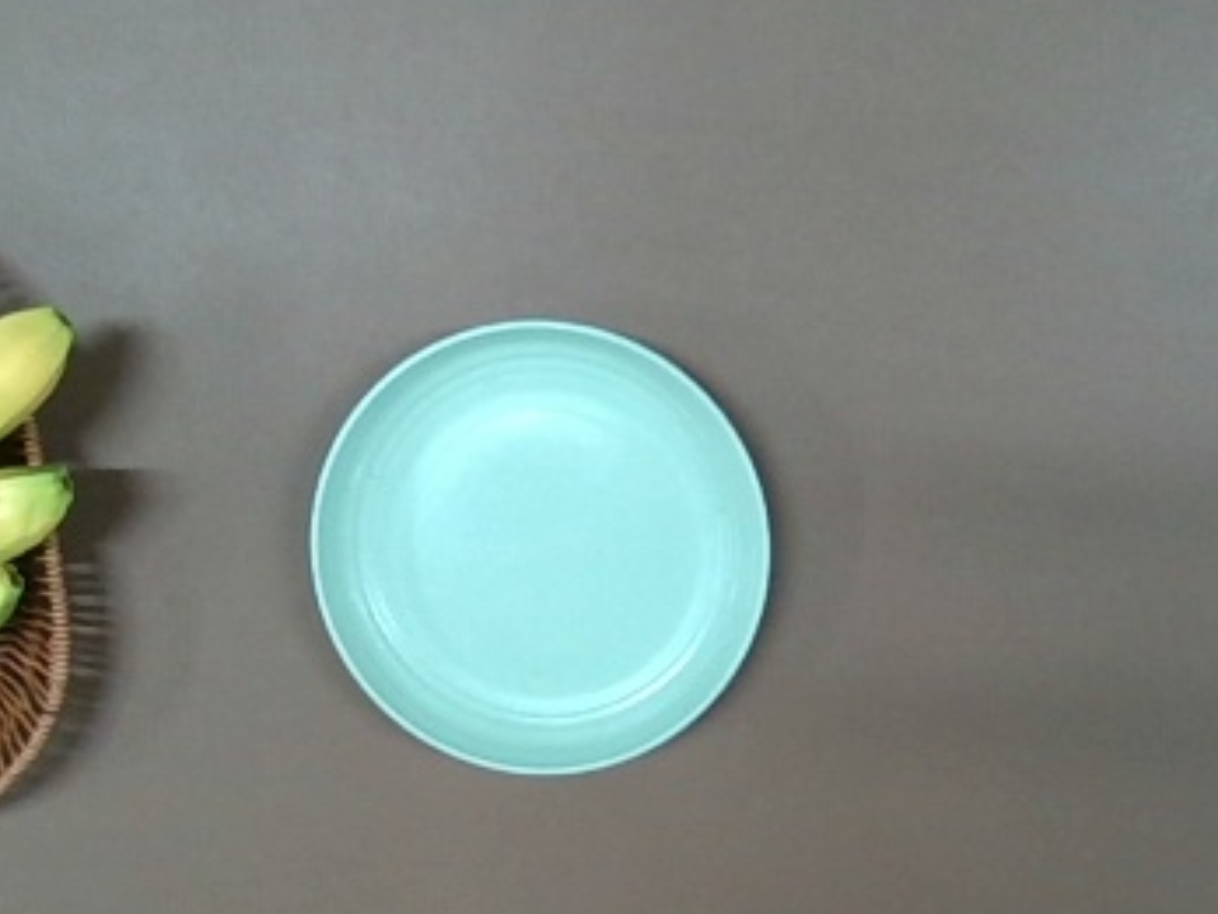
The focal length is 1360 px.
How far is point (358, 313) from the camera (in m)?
0.586
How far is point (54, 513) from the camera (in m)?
0.554
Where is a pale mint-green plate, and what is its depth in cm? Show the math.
Pixel: (544, 537)
Edge pixels: (313, 548), (768, 548)
Size in the image = 768 - 313 = 455 px
Actual size ≈ 19.7 cm
Depth = focal length * actual size / size in the image = 1360 * 19.7 / 455 = 58.9 cm
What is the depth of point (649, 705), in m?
0.613
